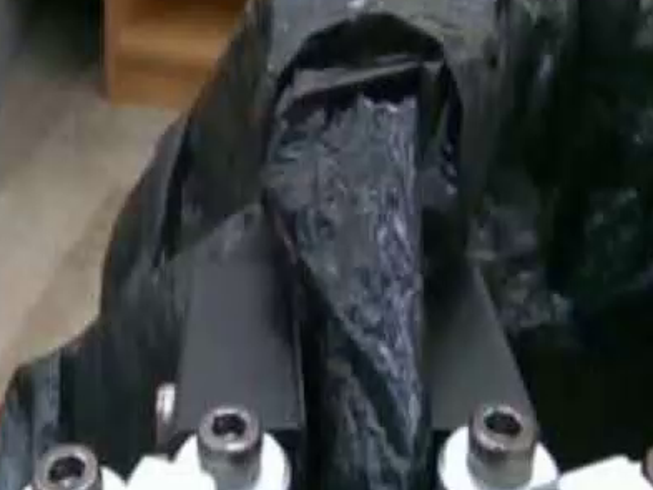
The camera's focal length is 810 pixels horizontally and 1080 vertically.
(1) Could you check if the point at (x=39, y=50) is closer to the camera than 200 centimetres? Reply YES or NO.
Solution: YES
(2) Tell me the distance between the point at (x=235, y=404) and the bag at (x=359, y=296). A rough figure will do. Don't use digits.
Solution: two centimetres
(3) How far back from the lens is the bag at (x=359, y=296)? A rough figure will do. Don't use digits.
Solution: ten centimetres
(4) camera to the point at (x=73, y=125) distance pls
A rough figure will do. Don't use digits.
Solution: one hundred seven centimetres
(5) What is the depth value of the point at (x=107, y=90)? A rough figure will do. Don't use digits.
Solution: one hundred fourteen centimetres
